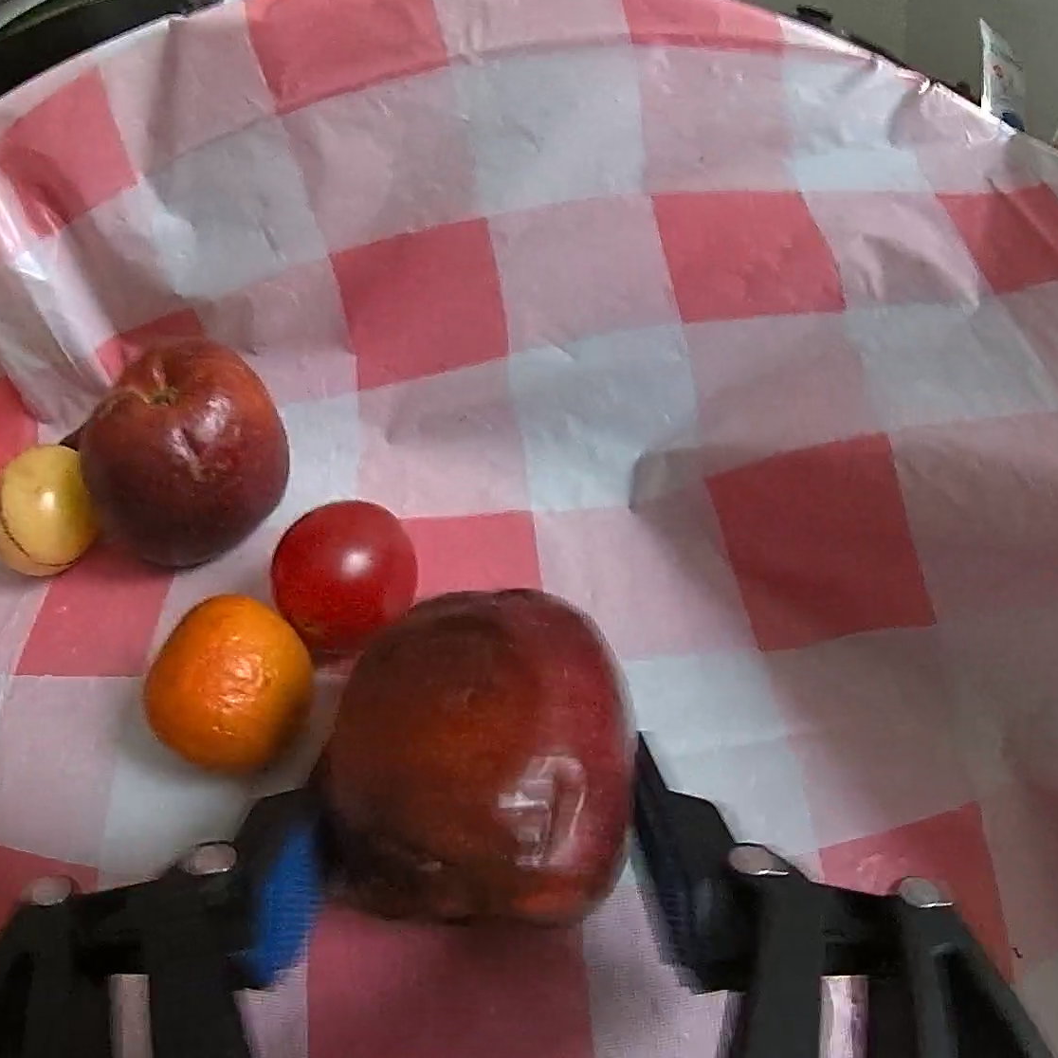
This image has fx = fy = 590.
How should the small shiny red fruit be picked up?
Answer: Grip it gently around its sides so that it isn't squashed.
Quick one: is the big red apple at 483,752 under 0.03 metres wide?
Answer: no
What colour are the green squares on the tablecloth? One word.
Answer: Red; they aren't green.
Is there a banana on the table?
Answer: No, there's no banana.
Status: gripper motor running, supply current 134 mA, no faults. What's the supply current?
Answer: 134 mA
